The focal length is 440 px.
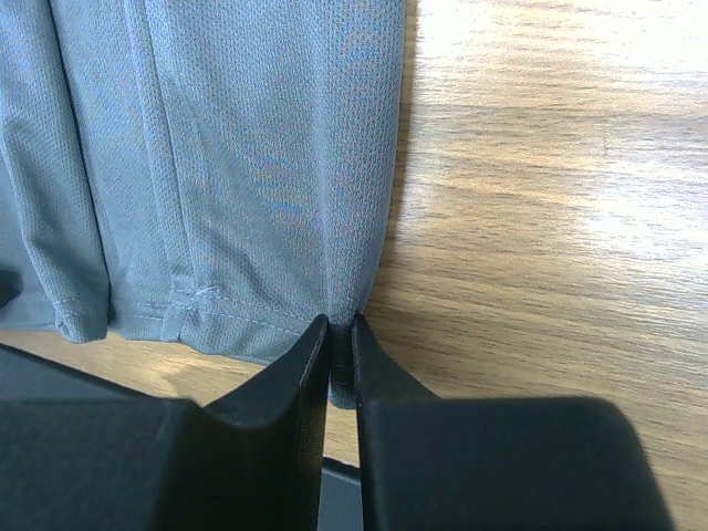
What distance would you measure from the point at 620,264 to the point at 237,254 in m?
0.124

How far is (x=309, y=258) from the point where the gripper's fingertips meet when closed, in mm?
25

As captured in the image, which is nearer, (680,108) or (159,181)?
(680,108)

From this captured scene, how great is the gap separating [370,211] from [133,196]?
0.102 meters

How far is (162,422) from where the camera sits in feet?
0.116

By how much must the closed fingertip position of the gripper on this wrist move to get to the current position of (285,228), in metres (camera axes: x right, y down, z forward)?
(-0.019, -0.033, 0.002)

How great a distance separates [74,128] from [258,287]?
0.318 feet

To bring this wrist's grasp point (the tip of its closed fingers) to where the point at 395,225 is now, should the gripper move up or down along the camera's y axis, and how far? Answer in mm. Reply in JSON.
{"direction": "up", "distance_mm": 33}

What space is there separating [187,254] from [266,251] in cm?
3.5

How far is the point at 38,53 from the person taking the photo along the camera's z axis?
15.7 cm

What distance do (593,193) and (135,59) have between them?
15.0cm

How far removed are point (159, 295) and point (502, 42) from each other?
0.522 ft

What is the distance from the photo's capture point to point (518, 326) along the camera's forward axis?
5.25 inches

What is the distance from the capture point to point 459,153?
0.122 meters

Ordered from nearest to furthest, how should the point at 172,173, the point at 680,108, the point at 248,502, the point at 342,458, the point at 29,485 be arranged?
the point at 29,485
the point at 248,502
the point at 680,108
the point at 172,173
the point at 342,458

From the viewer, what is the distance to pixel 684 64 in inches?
3.81

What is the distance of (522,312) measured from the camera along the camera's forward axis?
131 mm

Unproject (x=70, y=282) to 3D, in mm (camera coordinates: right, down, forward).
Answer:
(-122, 6, 182)

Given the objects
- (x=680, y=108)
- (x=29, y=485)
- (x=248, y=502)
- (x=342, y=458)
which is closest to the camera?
(x=29, y=485)

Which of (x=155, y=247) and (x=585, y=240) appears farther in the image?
(x=155, y=247)

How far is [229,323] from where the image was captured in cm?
17.2

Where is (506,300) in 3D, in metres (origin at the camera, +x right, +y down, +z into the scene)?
(0.045, 0.010, 0.132)

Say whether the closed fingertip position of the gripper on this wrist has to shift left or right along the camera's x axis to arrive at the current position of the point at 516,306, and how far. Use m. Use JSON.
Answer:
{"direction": "right", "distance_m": 0.054}

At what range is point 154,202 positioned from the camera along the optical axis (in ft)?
0.550

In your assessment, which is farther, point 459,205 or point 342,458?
point 342,458

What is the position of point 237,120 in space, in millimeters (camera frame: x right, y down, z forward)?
(-39, -48, 141)

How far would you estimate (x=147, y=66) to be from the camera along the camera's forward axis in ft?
0.475
